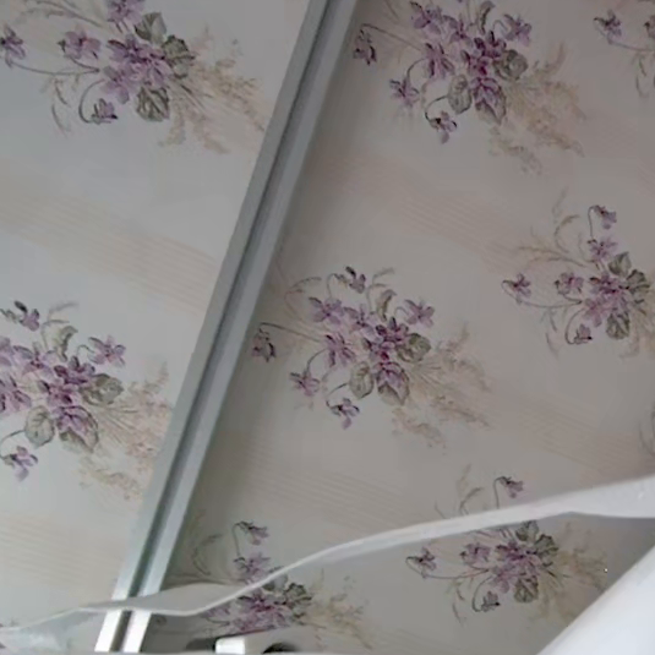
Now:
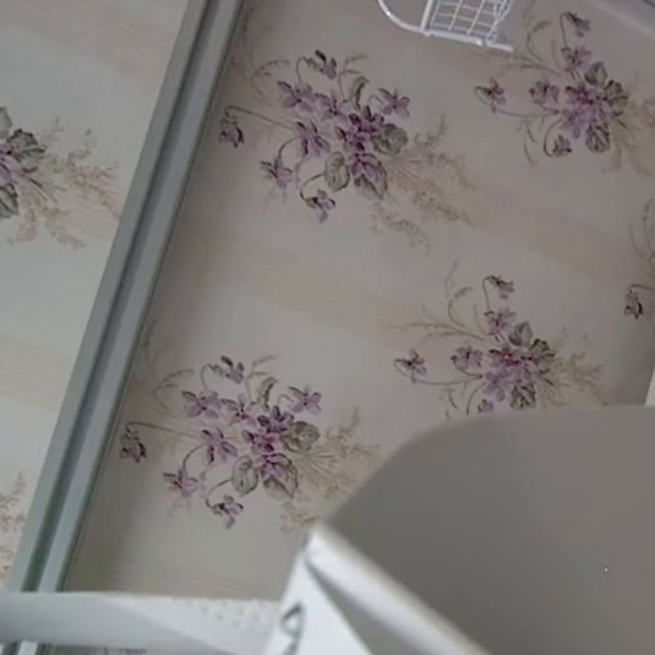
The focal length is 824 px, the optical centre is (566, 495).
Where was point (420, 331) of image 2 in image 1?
[527, 254]
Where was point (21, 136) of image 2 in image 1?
[174, 42]
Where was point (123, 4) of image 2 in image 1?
out of view
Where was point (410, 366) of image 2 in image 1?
[516, 288]
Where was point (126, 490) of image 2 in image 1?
[256, 386]
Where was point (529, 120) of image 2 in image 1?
[642, 54]
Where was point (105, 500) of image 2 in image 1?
[237, 394]
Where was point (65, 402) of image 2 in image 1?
[210, 300]
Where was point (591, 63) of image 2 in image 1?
out of view
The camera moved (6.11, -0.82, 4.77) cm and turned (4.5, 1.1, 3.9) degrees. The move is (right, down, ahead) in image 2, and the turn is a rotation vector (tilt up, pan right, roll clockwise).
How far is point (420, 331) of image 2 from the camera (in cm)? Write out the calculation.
Match in image 1: (527, 254)
Lens distortion: small, but non-square pixels can throw off triangulation
Depth ~ 66.2 cm
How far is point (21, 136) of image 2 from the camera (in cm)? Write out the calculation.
Match in image 1: (174, 42)
Lens distortion: small, but non-square pixels can throw off triangulation
Depth ~ 56.7 cm
